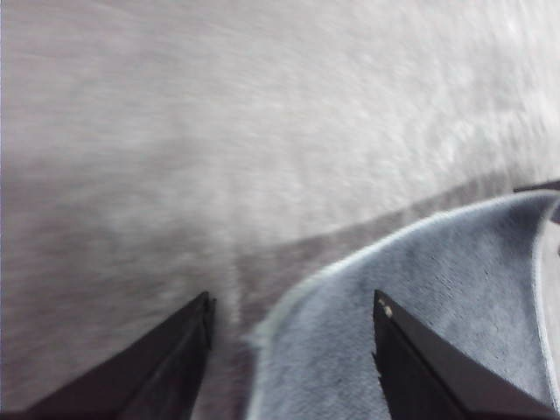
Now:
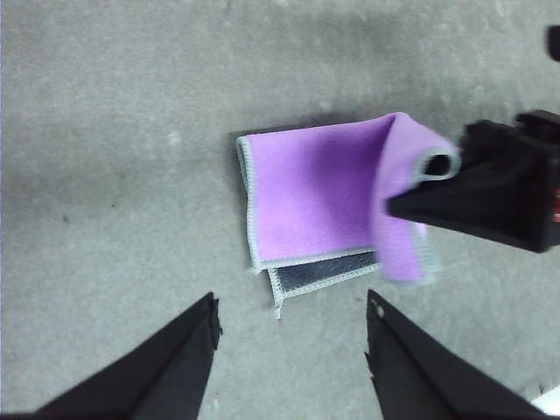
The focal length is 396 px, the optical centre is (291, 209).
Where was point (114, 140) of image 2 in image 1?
out of view
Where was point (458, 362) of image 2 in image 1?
on the gripper
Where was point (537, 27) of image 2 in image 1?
out of view
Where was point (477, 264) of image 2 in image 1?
out of view
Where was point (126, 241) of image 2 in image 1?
out of view
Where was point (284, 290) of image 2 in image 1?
out of view
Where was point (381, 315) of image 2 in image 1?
on the gripper
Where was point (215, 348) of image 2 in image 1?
on the gripper
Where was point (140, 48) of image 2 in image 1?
out of view
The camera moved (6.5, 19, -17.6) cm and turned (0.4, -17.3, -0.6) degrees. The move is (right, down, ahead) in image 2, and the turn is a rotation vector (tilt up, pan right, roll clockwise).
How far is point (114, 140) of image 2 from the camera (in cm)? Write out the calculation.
In image 1: out of view, so can't triangulate
Depth ≈ 26.8 cm
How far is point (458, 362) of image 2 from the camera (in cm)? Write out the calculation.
In image 1: it moves with the camera, so can't triangulate
Depth ≈ 8.5 cm
